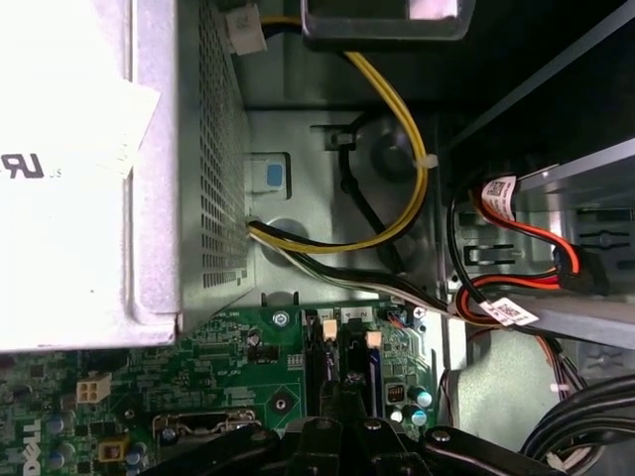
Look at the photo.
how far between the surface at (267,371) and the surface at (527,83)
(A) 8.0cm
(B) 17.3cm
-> (B)
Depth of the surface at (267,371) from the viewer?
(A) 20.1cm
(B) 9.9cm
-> (A)
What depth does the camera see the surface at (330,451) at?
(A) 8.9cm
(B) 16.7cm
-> (A)
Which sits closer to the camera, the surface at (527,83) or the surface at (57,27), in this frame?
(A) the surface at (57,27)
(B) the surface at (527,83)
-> (A)
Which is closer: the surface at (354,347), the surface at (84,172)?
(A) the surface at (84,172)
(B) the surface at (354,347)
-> (A)
